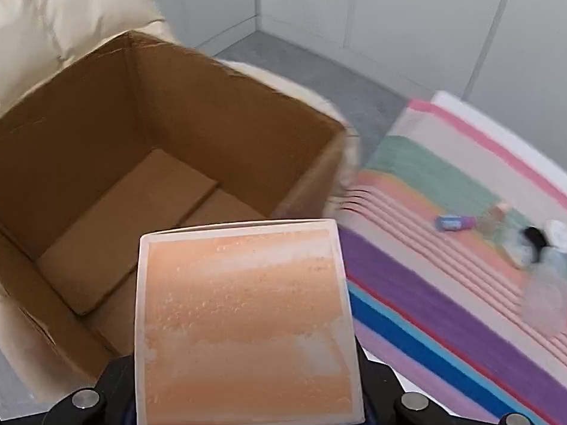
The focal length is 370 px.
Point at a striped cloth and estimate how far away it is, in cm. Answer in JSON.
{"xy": [434, 301], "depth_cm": 38.8}
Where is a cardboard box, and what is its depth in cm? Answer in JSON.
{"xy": [145, 136], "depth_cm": 52.7}
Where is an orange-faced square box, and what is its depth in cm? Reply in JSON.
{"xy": [244, 341], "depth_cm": 7.9}
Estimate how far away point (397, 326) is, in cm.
37.8
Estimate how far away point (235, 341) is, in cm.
8.0
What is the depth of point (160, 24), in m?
0.521
